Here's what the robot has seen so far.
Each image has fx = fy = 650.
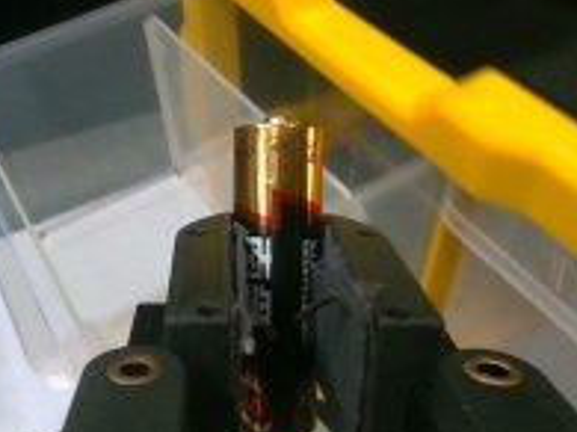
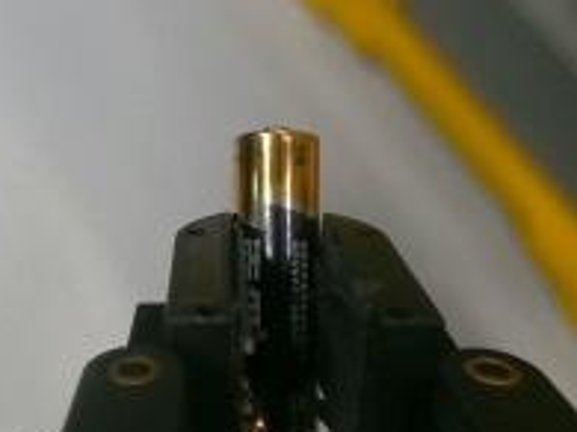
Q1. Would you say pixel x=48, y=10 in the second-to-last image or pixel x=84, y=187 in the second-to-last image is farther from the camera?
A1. pixel x=48, y=10 in the second-to-last image

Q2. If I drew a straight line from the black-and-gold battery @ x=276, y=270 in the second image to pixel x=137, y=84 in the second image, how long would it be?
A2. 17.7 cm

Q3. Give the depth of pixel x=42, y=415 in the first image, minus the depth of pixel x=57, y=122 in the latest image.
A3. 17.7 cm

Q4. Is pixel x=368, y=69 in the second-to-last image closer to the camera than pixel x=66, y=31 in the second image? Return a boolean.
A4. true

